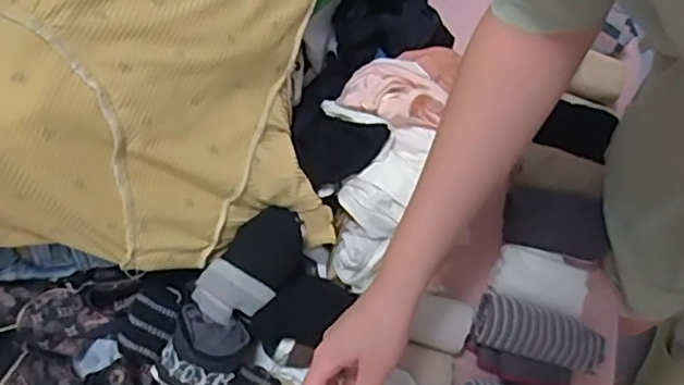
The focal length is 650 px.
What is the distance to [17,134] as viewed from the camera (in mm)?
457

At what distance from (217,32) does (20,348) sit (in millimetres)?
364

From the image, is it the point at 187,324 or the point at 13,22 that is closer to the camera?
the point at 13,22

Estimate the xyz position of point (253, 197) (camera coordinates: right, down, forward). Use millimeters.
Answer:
(-82, 5, 599)

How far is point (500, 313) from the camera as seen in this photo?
2.124ft

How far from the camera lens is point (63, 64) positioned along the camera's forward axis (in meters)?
0.469

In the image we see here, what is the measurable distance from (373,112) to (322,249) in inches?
5.84

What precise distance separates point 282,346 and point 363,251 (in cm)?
11.9

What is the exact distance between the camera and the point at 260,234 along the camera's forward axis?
612 mm

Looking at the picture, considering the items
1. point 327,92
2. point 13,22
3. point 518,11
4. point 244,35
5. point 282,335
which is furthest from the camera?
point 327,92

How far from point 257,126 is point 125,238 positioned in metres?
0.149

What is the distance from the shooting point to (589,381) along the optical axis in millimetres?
658

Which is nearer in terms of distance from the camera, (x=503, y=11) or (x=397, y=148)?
(x=503, y=11)

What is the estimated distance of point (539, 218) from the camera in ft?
2.302

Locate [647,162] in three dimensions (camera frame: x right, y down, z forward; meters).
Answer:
(0.261, -0.026, 0.554)

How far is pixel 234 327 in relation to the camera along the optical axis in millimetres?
575

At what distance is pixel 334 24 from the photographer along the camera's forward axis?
2.241 ft

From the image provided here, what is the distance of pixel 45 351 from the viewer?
61.5 centimetres

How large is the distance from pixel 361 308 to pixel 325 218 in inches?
7.07

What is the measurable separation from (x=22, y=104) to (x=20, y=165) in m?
0.048

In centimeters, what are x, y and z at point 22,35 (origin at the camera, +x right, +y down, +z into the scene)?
(-22.6, -11.1, 45.8)

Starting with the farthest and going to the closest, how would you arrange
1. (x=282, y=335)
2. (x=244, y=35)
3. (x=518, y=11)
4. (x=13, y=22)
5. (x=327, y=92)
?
(x=327, y=92), (x=282, y=335), (x=244, y=35), (x=13, y=22), (x=518, y=11)

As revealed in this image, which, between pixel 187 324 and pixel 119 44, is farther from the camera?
pixel 187 324
